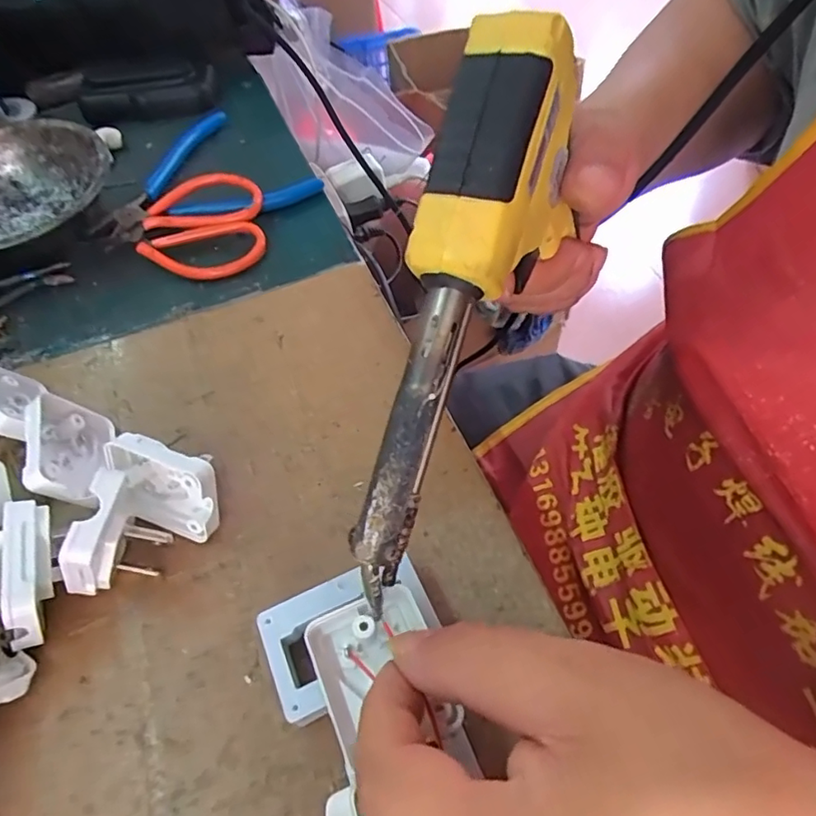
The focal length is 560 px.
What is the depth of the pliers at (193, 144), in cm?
38.8
